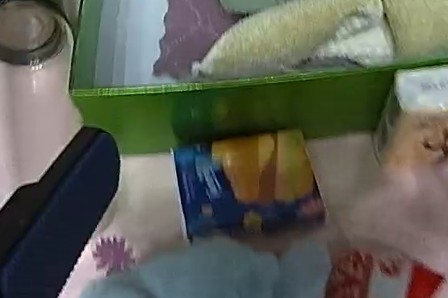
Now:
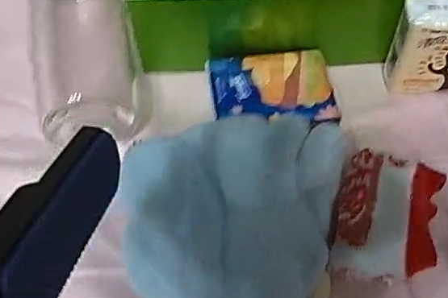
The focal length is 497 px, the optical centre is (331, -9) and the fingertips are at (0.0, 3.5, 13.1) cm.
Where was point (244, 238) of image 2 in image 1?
out of view
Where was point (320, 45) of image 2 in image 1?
[299, 123]
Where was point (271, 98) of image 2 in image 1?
[246, 194]
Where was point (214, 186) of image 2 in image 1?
out of view
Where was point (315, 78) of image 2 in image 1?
[294, 167]
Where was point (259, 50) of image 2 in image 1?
[230, 133]
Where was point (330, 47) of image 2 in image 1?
[311, 123]
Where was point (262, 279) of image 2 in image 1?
out of view
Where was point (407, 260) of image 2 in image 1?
out of view
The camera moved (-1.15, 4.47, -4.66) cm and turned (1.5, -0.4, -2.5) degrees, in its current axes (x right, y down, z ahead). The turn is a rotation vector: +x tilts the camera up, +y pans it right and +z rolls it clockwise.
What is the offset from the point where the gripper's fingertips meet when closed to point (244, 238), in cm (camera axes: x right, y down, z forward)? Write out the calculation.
In image 1: out of view, so can't triangulate
Depth by eye: about 17.5 cm
Right of the camera: about -3.4 cm
Down from the camera: about 9.7 cm
Offset = (right, down, depth) - fingertips = (-3.4, 9.7, 17.5) - (0.0, 3.5, 13.1) = (-3.4, 6.2, 4.4) cm
Would the fingertips close on that exact spot? no
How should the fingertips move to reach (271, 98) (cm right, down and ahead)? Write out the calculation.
In image 1: (246, 194)
Lens distortion: too large to triangulate
Depth by eye: about 27.4 cm
Right of the camera: about -3.4 cm
Down from the camera: about 6.1 cm
Offset = (right, down, depth) - fingertips = (-3.4, 6.1, 27.4) - (0.0, 3.5, 13.1) = (-3.4, 2.6, 14.3) cm
Would the fingertips close on that exact spot? no
